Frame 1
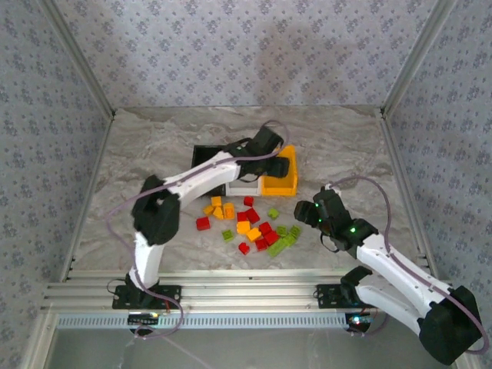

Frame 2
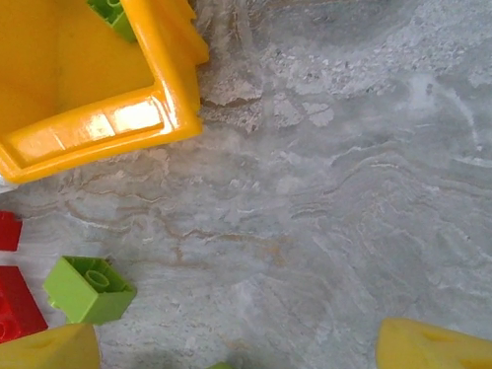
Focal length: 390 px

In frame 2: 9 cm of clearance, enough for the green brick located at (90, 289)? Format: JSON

{"estimate": true}

